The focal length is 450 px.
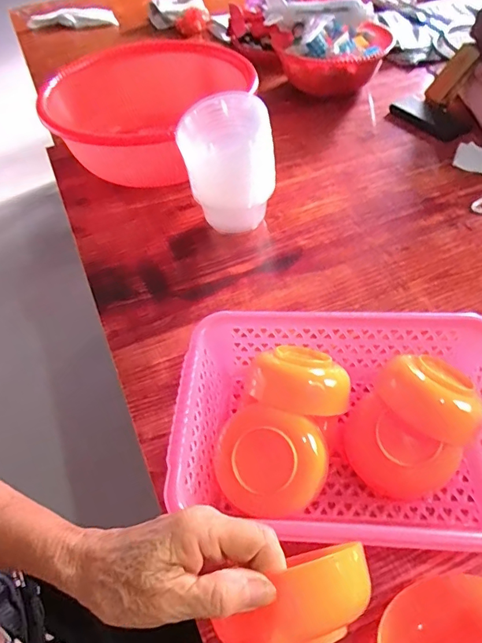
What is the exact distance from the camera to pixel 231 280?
2.024 ft

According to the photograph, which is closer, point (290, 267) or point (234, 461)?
point (234, 461)

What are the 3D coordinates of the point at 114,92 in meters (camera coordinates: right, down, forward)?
(-0.255, -0.461, 0.914)

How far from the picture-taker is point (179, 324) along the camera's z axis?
57.0cm

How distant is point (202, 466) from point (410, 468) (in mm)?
183

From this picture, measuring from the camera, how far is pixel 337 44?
92.5 centimetres

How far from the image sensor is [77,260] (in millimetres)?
1381

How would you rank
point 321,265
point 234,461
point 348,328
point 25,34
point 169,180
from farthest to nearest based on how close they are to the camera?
point 25,34
point 169,180
point 321,265
point 348,328
point 234,461

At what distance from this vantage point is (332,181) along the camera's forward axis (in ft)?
2.445

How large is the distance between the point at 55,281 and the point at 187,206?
2.897 feet

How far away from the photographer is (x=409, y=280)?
59.3 centimetres

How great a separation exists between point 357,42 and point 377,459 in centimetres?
88.1

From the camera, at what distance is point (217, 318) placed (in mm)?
466

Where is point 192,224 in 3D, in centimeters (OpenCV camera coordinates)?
(-7.5, -15.1, 70.5)

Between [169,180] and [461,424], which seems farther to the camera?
[169,180]

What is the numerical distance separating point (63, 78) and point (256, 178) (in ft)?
1.547

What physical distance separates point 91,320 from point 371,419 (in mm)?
1222

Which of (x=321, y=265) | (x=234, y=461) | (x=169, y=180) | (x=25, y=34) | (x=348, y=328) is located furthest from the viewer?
(x=25, y=34)

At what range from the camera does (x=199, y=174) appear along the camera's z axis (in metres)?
0.614

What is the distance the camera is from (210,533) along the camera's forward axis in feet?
0.790

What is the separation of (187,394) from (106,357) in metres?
1.221

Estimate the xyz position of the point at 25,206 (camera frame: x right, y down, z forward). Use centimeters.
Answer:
(-75.7, -40.5, 159.7)
